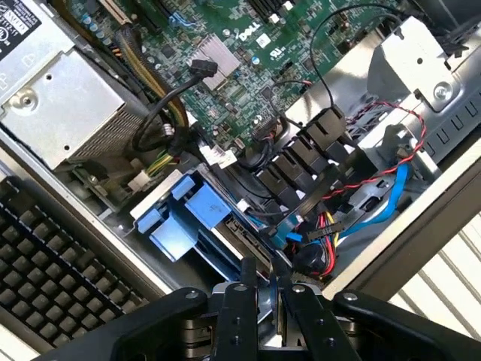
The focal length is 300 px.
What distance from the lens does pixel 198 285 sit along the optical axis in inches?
9.91

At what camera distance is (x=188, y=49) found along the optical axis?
0.326 meters

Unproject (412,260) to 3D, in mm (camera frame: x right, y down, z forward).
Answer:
(125, 56, 212)

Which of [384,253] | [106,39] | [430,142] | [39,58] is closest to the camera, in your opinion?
[39,58]

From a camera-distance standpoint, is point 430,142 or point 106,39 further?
point 106,39

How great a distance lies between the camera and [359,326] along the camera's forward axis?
0.321 feet

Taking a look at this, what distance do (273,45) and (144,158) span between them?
0.640 feet

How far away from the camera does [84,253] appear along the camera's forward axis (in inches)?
13.16

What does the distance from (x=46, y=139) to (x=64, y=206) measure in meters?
0.189

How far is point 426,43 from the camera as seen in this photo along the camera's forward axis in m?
0.270

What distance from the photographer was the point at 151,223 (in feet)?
0.644

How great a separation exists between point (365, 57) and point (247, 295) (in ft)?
1.177

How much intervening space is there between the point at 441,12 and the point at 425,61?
0.132 m

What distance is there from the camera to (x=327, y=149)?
27.5cm

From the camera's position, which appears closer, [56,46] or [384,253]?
[56,46]

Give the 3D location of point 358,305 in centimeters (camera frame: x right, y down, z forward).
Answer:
(3.9, 4.0, 9.7)

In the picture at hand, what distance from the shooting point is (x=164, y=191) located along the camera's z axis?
7.95 inches

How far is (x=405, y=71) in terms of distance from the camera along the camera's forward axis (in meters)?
0.270

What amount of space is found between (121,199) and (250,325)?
162mm

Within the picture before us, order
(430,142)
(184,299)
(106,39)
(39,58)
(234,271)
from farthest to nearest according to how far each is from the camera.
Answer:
(106,39), (430,142), (234,271), (39,58), (184,299)

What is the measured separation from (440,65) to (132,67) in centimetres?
27.8

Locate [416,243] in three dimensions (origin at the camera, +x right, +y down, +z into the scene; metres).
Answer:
(0.127, 0.043, 0.211)

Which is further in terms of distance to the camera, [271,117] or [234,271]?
[271,117]
